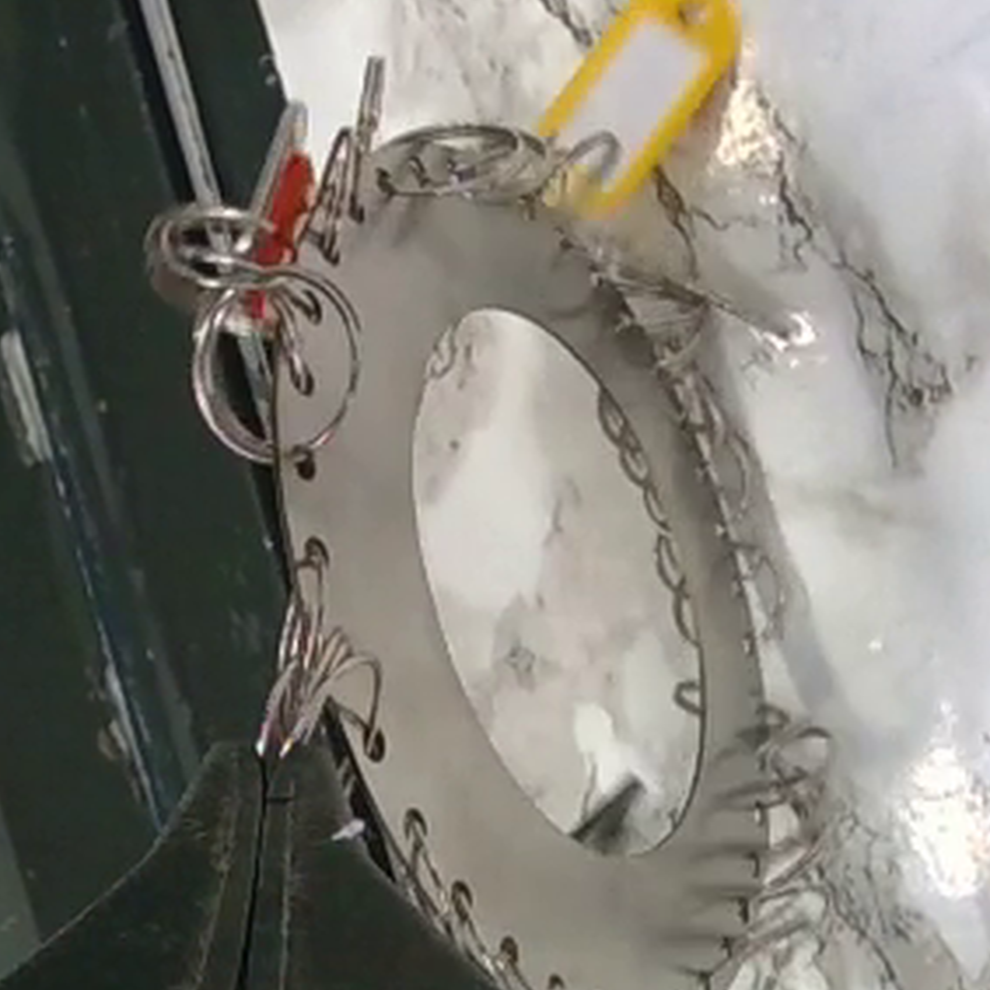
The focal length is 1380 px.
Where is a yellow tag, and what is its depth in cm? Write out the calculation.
Position in the image: (666, 50)
Endpoints: (592, 56), (684, 126)
Apparent span = sqrt((684 - 592)^2 + (126 - 56)^2) = 116 px
Physical span: about 2.2 cm
Depth = focal length * physical span / apparent span = 1380 * 2.2 / 116 = 26.2 cm
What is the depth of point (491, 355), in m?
0.294
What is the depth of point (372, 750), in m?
0.155
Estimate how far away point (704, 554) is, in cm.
27.3
